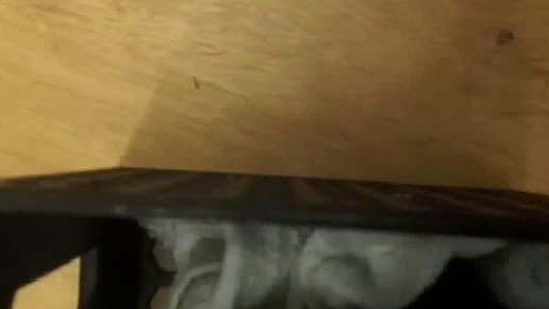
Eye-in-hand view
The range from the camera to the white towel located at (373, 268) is 0.15 m.
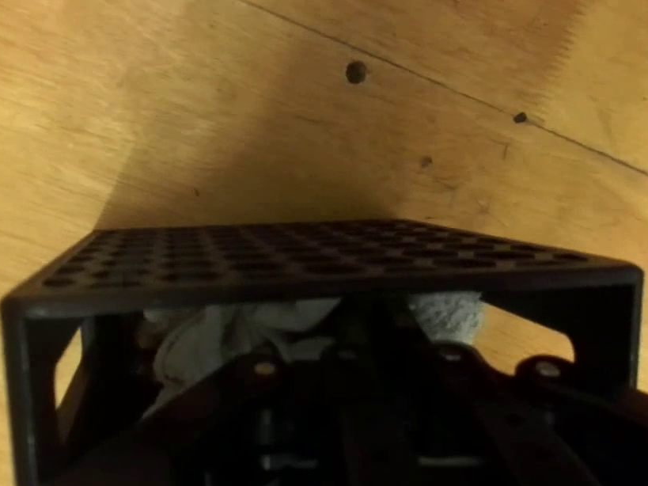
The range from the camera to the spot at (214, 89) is 0.23 m.
